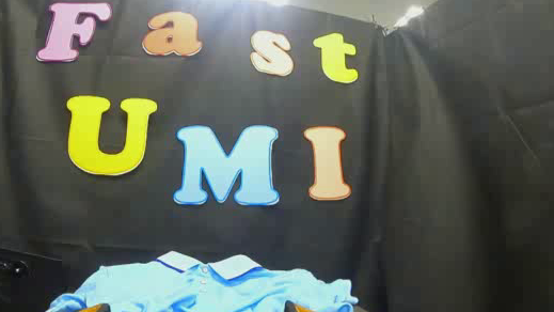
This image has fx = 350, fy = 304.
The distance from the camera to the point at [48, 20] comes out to 1.11 metres.
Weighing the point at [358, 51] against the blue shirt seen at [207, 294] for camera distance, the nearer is the blue shirt seen at [207, 294].
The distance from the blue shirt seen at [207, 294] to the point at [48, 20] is 1.38 metres.
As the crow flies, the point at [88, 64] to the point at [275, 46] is 0.75 metres.
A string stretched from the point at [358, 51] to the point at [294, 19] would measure 0.33 metres.
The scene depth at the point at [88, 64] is 1.15 metres.
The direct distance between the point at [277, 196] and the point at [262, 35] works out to 0.75 metres.
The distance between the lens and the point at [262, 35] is 1.38 metres.
